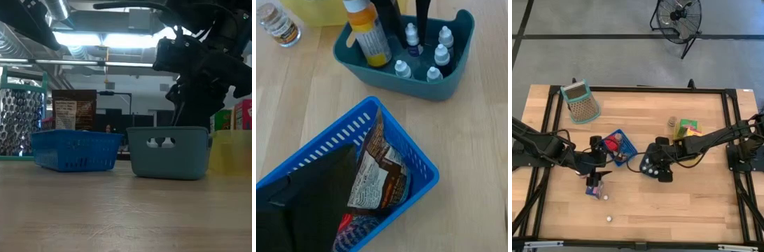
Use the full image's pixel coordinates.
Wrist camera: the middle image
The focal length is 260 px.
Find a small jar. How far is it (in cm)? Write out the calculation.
Location: (278, 23)
Edge pixels: (267, 33), (287, 16)
Apparent span = √((287 − 267)² + (33 − 16)²) = 26 px
Physical span ≈ 4.0 cm
Distance from the camera = focal length × physical span / apparent span = 260 × 4.0 / 26 = 40.0 cm
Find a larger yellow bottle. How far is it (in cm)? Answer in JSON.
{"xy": [364, 29], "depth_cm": 29.9}
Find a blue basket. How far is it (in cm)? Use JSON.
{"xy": [390, 173], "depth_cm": 24.1}
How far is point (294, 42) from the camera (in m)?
0.41
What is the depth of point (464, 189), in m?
0.27
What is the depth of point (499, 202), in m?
0.25
